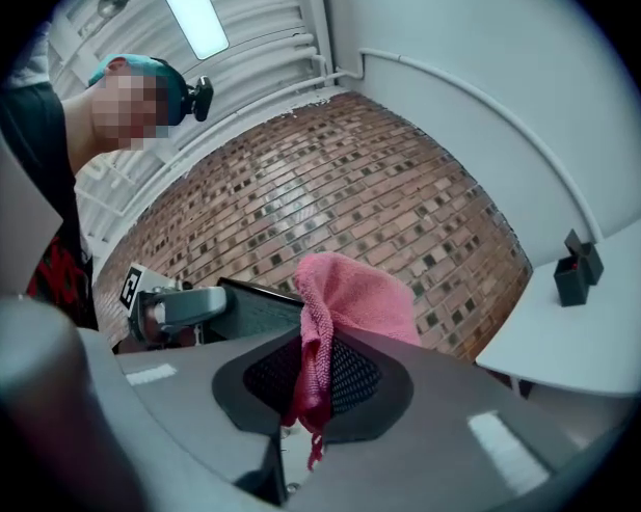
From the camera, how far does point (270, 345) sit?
7.7 cm

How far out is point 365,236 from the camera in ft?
2.005

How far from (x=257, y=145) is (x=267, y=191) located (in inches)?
17.67

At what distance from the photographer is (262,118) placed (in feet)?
3.136

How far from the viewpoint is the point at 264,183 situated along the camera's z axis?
759 millimetres

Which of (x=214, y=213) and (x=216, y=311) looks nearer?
(x=216, y=311)

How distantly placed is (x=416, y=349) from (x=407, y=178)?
81.9 centimetres

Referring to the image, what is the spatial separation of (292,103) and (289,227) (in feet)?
4.017

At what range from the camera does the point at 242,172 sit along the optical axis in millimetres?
810

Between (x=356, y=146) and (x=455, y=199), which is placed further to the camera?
(x=356, y=146)

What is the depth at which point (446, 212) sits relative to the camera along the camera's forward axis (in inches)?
23.15

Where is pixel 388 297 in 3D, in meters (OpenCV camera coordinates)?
(0.056, 0.035, 0.122)

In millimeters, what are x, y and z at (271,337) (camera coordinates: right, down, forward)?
(-29, 49, 87)

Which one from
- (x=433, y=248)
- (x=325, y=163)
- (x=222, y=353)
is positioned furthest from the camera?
(x=325, y=163)

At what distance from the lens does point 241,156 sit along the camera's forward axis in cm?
85.9

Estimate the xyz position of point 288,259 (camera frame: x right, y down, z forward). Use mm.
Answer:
(-131, 13, 631)

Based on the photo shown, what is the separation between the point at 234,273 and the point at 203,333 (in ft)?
1.882

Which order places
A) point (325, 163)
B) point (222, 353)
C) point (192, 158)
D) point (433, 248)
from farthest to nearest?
point (192, 158), point (325, 163), point (433, 248), point (222, 353)

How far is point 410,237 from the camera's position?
1.919 feet

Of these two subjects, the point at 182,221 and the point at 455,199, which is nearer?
the point at 455,199

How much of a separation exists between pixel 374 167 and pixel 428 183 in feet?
0.922

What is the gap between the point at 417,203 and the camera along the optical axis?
61.8 centimetres

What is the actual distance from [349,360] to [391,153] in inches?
37.51
